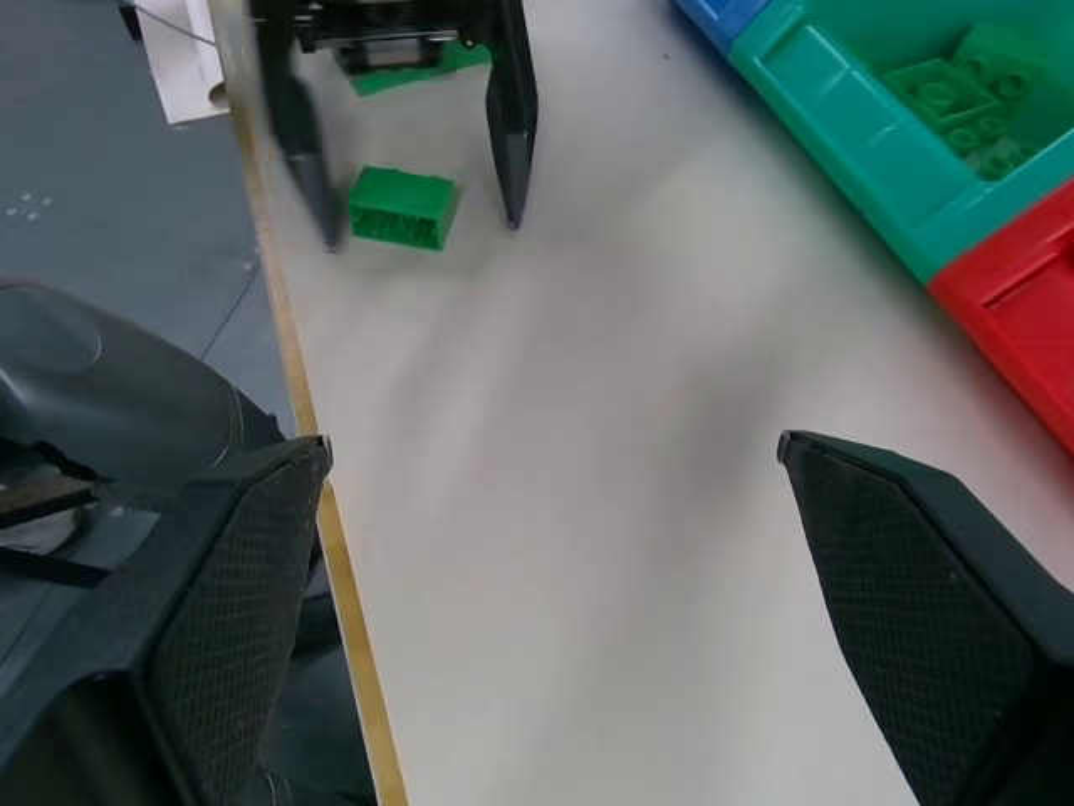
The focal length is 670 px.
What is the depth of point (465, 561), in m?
0.17
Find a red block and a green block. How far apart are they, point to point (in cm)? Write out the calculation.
Red block: pixel (1009, 289), depth ≈ 18.7 cm
Green block: pixel (400, 209), depth ≈ 21.3 cm
Offset across the image ≈ 18.1 cm
Depth offset = 21.3 − 18.7 = 2.6 cm
Total distance = √(offset across the image² + depth offset²) = √(18.1² + 2.6²) = 18.3 cm
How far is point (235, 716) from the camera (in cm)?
6.8
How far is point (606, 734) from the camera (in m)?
0.15
